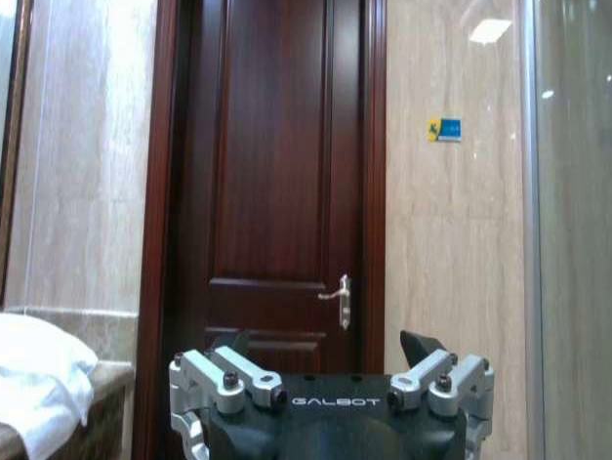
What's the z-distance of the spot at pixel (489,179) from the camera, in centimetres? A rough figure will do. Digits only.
112
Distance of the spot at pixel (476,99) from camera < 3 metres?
yes
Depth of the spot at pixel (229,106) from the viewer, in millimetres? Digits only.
1172
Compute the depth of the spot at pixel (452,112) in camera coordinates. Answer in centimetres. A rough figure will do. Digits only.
112
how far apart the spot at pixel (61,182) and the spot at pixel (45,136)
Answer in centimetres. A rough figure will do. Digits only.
13
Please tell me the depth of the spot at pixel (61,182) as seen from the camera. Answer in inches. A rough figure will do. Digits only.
41
